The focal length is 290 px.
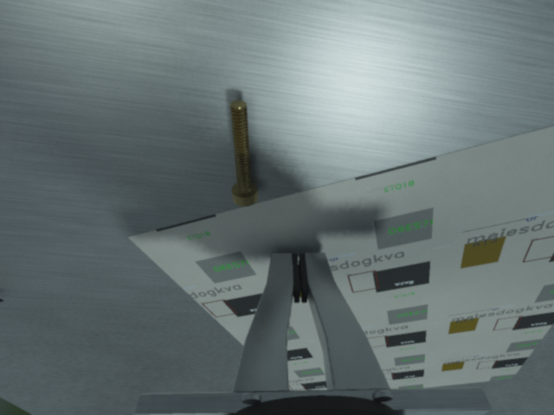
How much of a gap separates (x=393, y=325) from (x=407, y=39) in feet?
0.577

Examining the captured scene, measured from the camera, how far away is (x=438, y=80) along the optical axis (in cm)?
8.3

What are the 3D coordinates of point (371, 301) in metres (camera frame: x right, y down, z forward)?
(0.056, 0.055, 0.170)

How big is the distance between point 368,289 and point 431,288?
0.035 m

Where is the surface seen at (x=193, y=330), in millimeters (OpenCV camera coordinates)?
(-56, 83, 194)

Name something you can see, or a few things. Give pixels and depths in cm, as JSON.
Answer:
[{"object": "bolt", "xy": [240, 129], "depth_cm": 8.5}]

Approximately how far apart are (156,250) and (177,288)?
34mm

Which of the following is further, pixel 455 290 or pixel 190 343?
pixel 190 343

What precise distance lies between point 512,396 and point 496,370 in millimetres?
113

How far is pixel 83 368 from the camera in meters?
0.241

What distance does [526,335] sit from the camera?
0.209 meters

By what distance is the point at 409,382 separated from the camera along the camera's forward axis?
282mm

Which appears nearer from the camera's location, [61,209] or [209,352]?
[61,209]

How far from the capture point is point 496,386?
298mm

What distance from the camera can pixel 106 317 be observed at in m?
0.179

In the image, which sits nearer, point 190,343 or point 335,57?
point 335,57

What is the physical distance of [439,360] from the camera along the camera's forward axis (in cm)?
24.0

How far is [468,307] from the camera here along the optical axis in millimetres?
178
